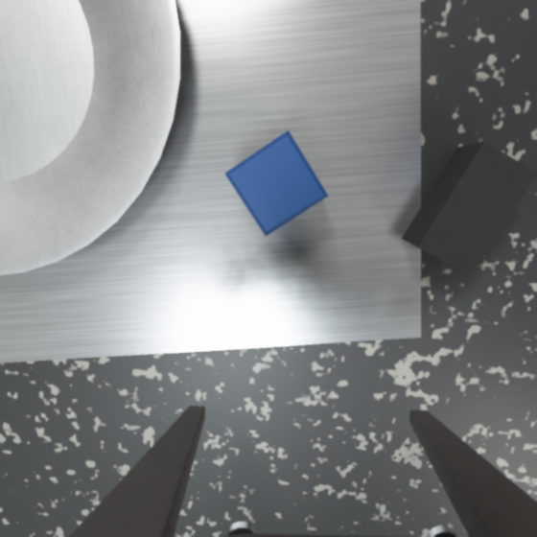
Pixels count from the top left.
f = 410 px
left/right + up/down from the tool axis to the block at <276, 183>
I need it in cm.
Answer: 1.0 centimeters left, then 7.5 centimeters up
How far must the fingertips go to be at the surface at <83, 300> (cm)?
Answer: around 11.3 centimeters
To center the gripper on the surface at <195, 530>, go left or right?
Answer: left
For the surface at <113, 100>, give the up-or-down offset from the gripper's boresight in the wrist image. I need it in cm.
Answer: 10.7 centimeters up
